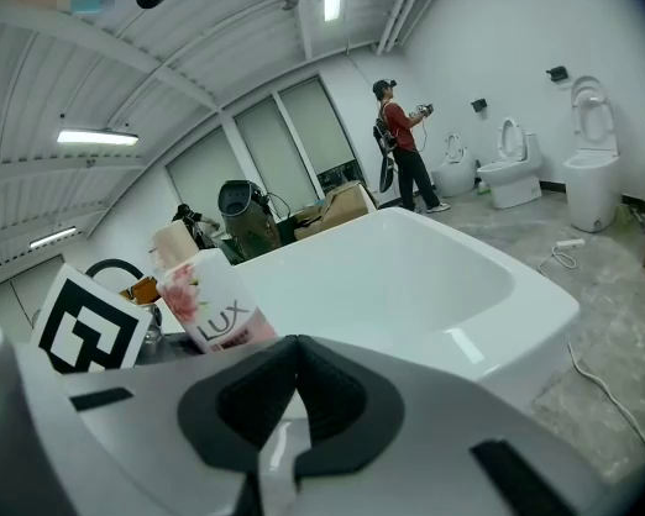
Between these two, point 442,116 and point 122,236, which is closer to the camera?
point 442,116

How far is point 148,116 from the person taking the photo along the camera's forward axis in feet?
5.412

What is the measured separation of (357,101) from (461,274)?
3520 millimetres

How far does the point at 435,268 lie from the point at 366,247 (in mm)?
389

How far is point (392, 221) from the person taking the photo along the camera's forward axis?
74.1 centimetres

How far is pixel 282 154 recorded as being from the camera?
9.818 ft

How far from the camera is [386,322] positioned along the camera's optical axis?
0.800 meters

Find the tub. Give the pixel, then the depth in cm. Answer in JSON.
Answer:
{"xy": [418, 275], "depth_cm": 55.5}

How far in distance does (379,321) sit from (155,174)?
4.767 m

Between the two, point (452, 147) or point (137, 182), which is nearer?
point (452, 147)

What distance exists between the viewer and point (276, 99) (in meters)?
2.509

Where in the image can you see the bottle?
(214, 299)

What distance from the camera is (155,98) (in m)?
1.415

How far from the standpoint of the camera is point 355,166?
10.326 ft

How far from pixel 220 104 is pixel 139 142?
1.703 m

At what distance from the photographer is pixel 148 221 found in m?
3.145

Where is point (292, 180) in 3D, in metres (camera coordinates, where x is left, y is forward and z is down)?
(0.529, 3.171, -1.406)

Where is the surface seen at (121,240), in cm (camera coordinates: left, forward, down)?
(527.6, 324.6, -38.2)

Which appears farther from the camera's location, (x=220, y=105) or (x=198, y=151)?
(x=198, y=151)
